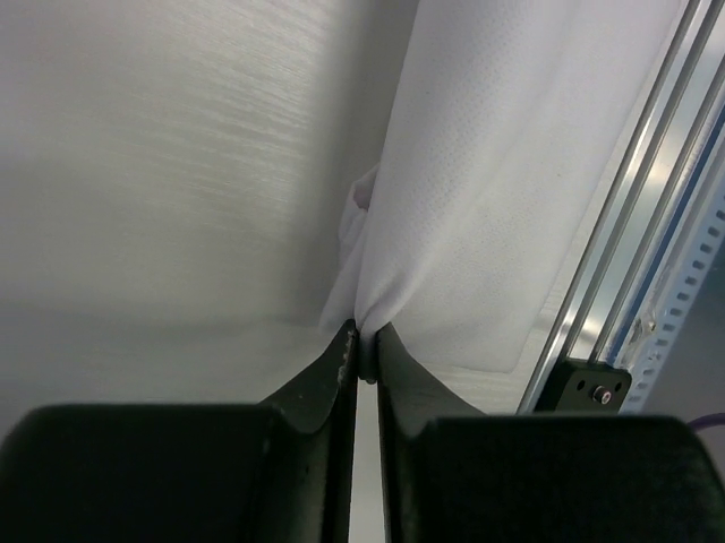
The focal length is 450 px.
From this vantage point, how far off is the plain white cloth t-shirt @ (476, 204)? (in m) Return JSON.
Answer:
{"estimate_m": 0.153}
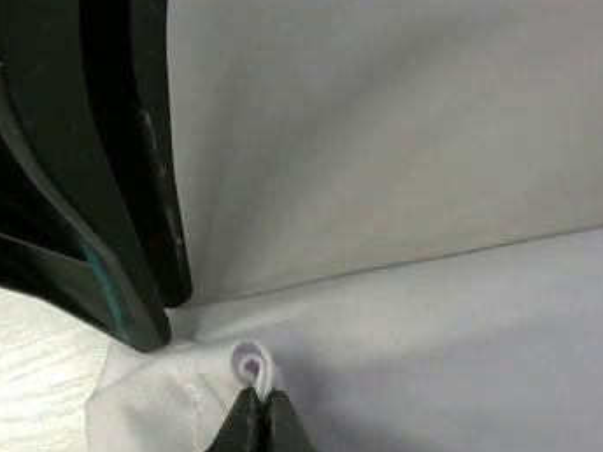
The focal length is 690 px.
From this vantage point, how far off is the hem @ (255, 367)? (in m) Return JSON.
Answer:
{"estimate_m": 0.154}
